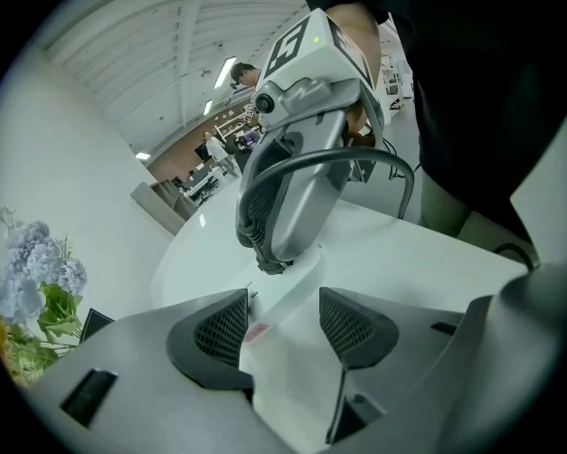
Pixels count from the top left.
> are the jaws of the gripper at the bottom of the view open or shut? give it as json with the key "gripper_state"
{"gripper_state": "open"}
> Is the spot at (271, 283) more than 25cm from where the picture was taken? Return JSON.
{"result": false}
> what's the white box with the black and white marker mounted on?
it's on top of the grey hand-held device that the person is holding.
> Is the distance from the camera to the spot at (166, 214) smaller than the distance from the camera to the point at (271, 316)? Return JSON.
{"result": false}
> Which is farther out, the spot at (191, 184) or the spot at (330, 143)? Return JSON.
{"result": "spot at (191, 184)"}
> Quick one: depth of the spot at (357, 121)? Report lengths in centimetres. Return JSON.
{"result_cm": 9.8}
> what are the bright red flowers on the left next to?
they're pale blue, not red, and they're by the white table
